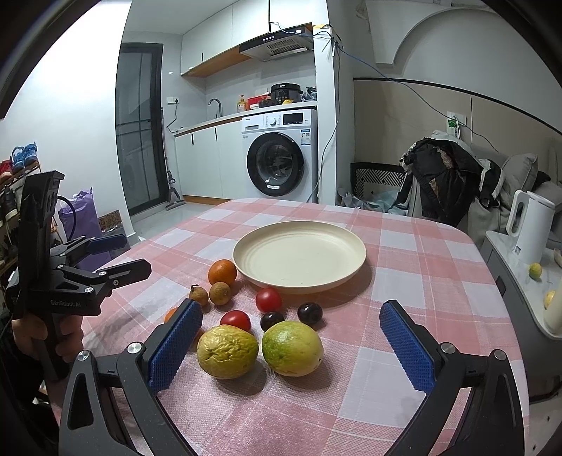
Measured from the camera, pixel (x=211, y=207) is 223.0 centimetres away.
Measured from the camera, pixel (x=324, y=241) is 37.2 centimetres away.
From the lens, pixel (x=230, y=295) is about 24.7 centimetres away.
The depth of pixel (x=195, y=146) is 205.0 centimetres.
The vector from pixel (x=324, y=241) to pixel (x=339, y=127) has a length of 124.1 centimetres.
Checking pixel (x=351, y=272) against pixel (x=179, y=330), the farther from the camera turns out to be pixel (x=351, y=272).
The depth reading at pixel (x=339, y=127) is 129.1 centimetres.
